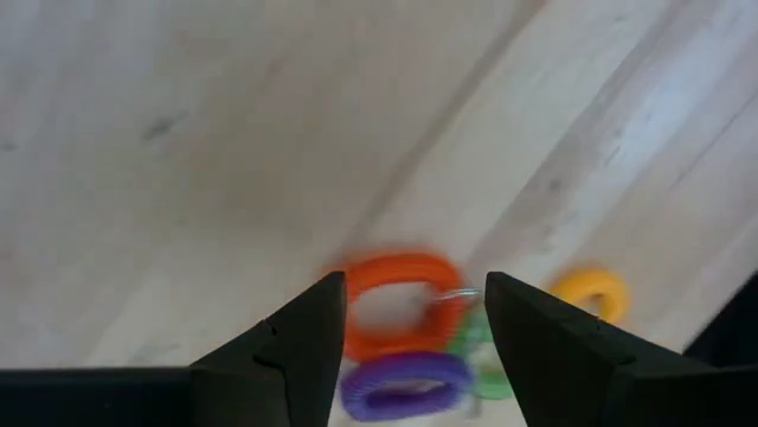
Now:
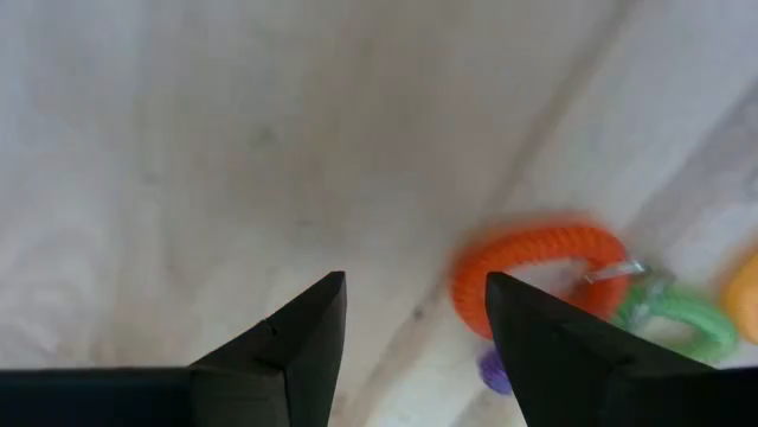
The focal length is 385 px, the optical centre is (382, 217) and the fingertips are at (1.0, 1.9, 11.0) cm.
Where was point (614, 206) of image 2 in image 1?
[454, 243]
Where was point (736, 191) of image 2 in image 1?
[534, 243]
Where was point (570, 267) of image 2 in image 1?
[422, 292]
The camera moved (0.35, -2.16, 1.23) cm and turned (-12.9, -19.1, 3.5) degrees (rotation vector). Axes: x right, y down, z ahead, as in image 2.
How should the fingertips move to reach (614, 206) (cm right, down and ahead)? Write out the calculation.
Match in image 1: (454, 243)
Lens distortion: small
With the camera's turn undone = (454, 243) rotated by (12.9, 19.1, -3.5) degrees = (603, 143)
Shift in y = 143 − 206 = -63 px
Pixels from centre = 143 − 217 = -74 px
Depth = (focal length × move down − pixels from centre × move ahead) / shift = (385 × (-2.16) − (-74) × 1.23) / (-63) = (-831.6 − (-91.02)) / (-63) = -740.58 / (-63) = 11.8 cm
Right of the camera = (x − centre x) × depth / focal length = (614 − 382) × 11.8 / 385 = 7.1 cm
Down from the camera = (y − centre y) × depth / focal length = (206 − 217) × 11.8 / 385 = -0.3 cm
Offset = (right, down, depth) − fingertips = (7.1, -0.3, 11.8) − (1.0, 1.9, 11.0) = (6.1, -2.2, 0.8) cm
Between the fingers? no
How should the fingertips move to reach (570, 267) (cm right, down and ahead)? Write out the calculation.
Match in image 1: (422, 292)
Lens distortion: small
With the camera's turn undone = (422, 292) rotated by (12.9, 19.1, -3.5) degrees = (562, 200)
Shift in y = 200 − 267 = -67 px
Pixels from centre = 200 − 217 = -17 px
Depth = (focal length × move down − pixels from centre × move ahead) / shift = (385 × (-2.16) − (-17) × 1.23) / (-67) = (-831.6 − (-20.91)) / (-67) = -810.69 / (-67) = 12.1 cm
Right of the camera = (x − centre x) × depth / focal length = (570 − 382) × 12.1 / 385 = 5.9 cm
Down from the camera = (y − centre y) × depth / focal length = (267 − 217) × 12.1 / 385 = 1.6 cm
Offset = (right, down, depth) − fingertips = (5.9, 1.6, 12.1) − (1.0, 1.9, 11.0) = (4.9, -0.3, 1.1) cm
Between the fingers? maybe
